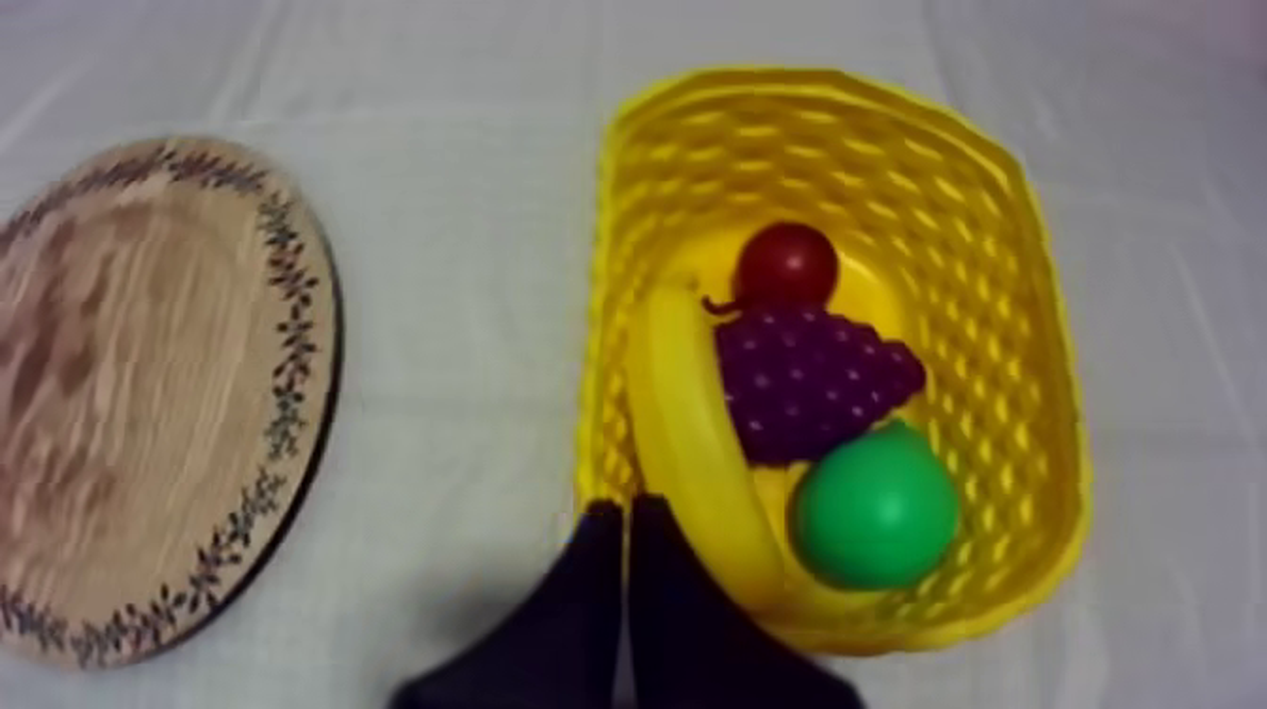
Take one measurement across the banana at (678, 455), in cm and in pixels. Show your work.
Actual span ≈ 3.4 cm
Edge pixels: (642, 467), (735, 438)
Apparent span = sqrt((735 - 642)^2 + (467 - 438)^2) = 97 px
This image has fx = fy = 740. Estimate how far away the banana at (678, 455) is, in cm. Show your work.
Distance = focal length * actual span / apparent span = 740 * 3.4 / 97 = 25.9 cm
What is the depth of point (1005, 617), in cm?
19.6
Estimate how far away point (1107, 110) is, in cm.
43.5
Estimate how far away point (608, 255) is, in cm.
23.8
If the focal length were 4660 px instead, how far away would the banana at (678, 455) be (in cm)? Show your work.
Distance = focal length * actual span / apparent span = 4660 * 3.4 / 97 = 163.3 cm
